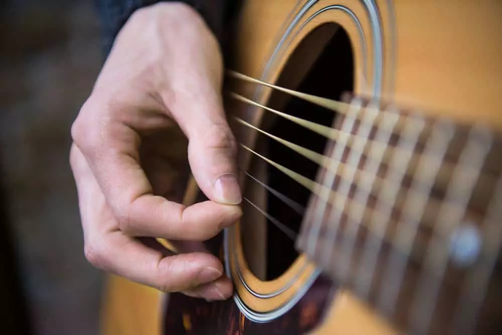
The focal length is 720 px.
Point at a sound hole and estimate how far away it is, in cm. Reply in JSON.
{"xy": [308, 77], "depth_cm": 28.9}
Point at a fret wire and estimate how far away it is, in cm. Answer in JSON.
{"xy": [414, 212], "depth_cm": 19.0}
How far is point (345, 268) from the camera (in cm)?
20.8
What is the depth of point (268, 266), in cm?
27.4
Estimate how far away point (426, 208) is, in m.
0.188
